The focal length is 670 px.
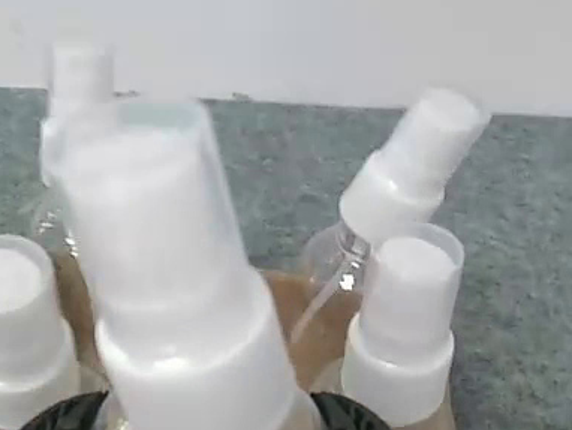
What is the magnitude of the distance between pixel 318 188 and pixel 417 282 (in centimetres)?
27.4

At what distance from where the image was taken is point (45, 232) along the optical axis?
225 millimetres

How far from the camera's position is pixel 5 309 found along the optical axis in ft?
0.405

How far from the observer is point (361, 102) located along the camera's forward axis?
0.453m

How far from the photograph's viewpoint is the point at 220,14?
1.349 ft

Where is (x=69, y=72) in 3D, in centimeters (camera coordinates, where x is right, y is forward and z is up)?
(-6.0, 18.9, 4.0)

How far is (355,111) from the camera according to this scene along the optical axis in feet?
1.486

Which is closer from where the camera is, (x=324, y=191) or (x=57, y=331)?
(x=57, y=331)

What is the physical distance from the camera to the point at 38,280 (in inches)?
5.08

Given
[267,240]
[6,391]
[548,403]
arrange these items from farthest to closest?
[267,240] → [548,403] → [6,391]

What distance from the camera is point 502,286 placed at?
32.3 cm

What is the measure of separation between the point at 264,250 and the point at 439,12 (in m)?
0.173

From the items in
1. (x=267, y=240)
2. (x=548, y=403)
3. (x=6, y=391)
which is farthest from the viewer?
(x=267, y=240)

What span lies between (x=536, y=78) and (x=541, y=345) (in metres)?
0.202

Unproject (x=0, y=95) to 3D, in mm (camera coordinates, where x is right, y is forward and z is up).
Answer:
(-181, 427, 76)

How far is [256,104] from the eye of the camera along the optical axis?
0.456m

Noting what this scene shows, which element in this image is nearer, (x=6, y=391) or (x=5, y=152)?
(x=6, y=391)

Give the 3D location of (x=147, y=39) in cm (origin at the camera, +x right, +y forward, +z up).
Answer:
(-8.5, 42.1, 10.7)

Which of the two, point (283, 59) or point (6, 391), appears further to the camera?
point (283, 59)

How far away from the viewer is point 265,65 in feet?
1.430

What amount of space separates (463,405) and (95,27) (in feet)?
0.994

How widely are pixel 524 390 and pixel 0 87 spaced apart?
356 mm

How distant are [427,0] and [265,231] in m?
0.161
